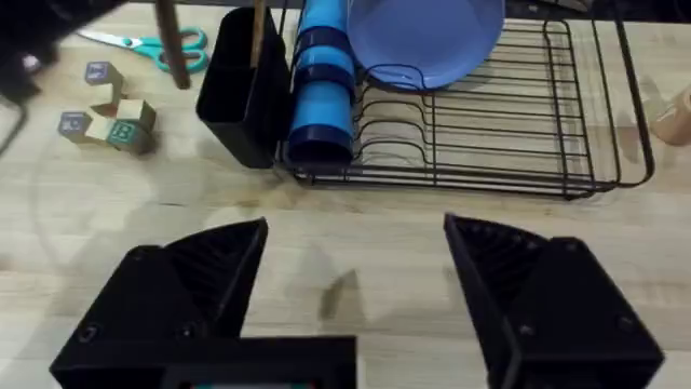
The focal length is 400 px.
Can you tell me which is farther away, the rack at (507, 130) or the blue cups at (321, 86)? The rack
Can you tell me which is farther away, the spot at (418, 56) or the spot at (261, 30)? The spot at (418, 56)
Can you tell me which is farther away, the spot at (666, 332) or the spot at (553, 119)? The spot at (553, 119)
